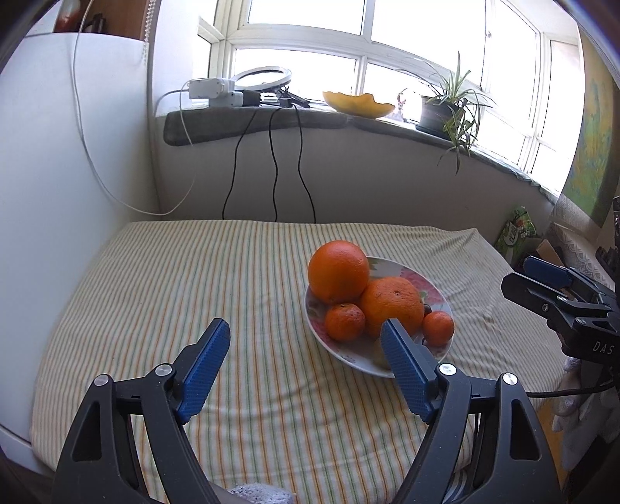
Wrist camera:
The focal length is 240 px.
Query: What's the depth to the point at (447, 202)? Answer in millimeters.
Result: Around 608 millimeters.
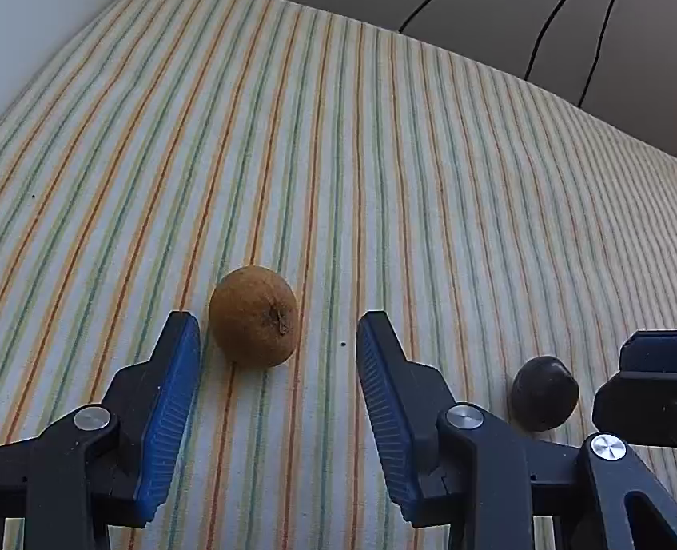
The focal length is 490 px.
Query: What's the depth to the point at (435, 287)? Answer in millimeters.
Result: Around 171 millimeters.
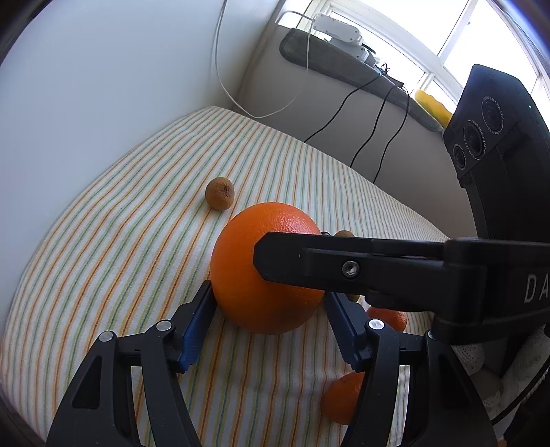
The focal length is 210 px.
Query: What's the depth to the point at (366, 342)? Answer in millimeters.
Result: Around 66 millimeters.
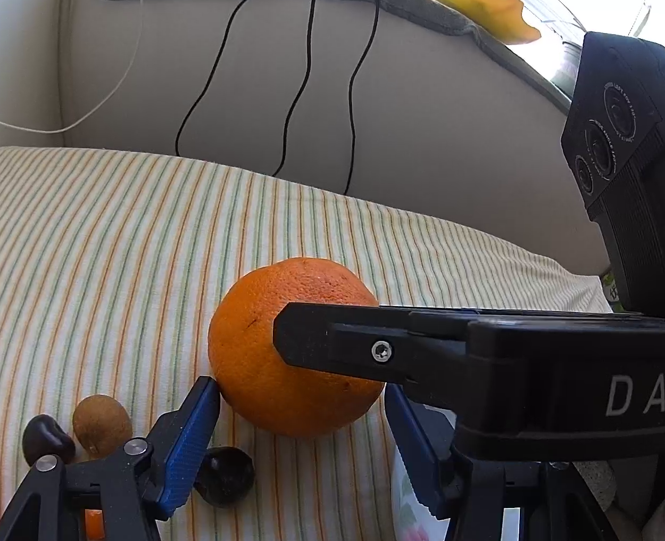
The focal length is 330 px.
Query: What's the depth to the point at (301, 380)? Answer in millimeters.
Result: Around 97 millimeters.
